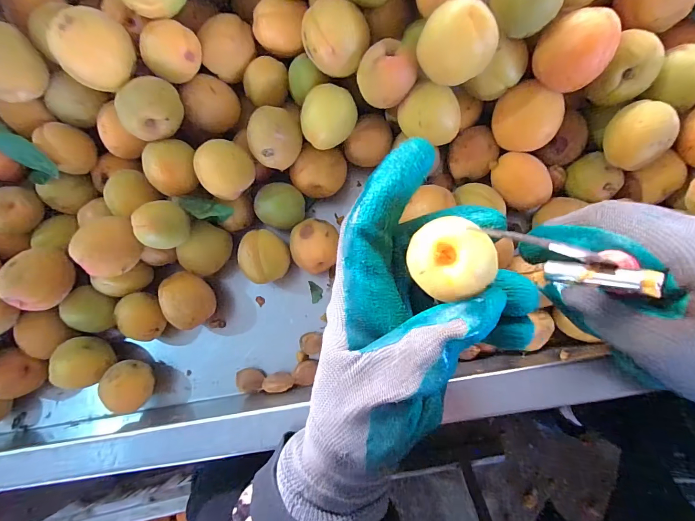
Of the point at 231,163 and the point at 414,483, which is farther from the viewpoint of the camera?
the point at 414,483

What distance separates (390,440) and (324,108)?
0.209 m

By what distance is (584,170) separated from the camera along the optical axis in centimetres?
25.6

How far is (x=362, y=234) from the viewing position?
0.540 ft

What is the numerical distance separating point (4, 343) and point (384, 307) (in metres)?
0.314

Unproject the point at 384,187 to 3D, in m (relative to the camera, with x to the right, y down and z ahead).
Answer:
(0.017, -0.033, 0.161)

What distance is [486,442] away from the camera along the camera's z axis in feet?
2.025

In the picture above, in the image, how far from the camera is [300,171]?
27.3cm

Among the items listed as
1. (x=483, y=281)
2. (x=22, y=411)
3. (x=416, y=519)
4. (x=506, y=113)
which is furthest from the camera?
(x=416, y=519)

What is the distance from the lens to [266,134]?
0.815ft

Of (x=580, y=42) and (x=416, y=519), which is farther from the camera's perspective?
(x=416, y=519)

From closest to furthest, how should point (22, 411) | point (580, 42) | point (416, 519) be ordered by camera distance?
1. point (580, 42)
2. point (22, 411)
3. point (416, 519)

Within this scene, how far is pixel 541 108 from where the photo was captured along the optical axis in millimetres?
234

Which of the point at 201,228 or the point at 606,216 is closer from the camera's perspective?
the point at 606,216

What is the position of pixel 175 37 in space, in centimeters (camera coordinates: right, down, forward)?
(-11.4, -14.8, 23.6)

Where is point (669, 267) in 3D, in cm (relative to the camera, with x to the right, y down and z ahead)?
(13.4, 0.3, 14.6)

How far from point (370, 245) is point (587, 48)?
0.178 meters

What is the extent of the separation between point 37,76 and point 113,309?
0.574ft

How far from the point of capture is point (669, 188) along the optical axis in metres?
0.245

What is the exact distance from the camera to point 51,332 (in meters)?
0.289

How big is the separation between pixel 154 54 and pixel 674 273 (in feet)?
1.040

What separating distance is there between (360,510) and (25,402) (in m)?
0.322

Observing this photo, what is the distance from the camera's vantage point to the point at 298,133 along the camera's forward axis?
264mm
